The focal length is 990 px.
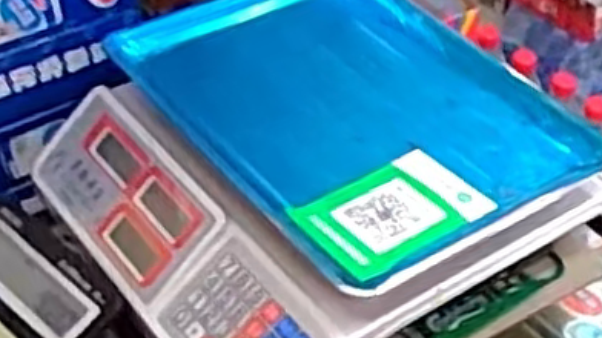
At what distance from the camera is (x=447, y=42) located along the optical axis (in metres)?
0.793

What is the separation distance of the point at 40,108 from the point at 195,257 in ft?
0.747

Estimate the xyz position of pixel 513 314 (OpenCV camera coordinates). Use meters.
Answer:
(0.157, 0.107, 0.719)

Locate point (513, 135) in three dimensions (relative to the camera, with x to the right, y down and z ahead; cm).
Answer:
(15.4, -2.4, 71.3)

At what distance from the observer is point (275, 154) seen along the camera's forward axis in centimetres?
70.6

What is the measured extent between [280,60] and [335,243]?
0.227 m

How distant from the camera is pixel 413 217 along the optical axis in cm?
65.2

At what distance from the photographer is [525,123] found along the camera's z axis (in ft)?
2.354

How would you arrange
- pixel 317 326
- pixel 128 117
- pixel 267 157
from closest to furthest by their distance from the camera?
pixel 317 326 < pixel 267 157 < pixel 128 117

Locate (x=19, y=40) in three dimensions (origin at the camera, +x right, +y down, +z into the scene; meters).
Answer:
(-0.213, -0.097, 0.790)

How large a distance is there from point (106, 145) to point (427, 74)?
25.2 centimetres

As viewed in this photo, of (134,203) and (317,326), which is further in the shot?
(134,203)

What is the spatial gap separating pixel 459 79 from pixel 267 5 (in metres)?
0.182

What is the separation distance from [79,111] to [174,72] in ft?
0.291

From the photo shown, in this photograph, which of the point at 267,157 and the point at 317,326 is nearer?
the point at 317,326

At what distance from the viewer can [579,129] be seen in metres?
0.694

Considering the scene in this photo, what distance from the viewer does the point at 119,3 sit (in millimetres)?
817

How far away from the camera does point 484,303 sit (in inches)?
28.44

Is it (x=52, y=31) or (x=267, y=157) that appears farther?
(x=52, y=31)

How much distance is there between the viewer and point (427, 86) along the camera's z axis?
2.495 ft

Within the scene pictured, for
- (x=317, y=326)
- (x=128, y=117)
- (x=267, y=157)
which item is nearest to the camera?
(x=317, y=326)

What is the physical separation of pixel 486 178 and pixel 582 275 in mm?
126

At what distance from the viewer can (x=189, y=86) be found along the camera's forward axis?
775 mm
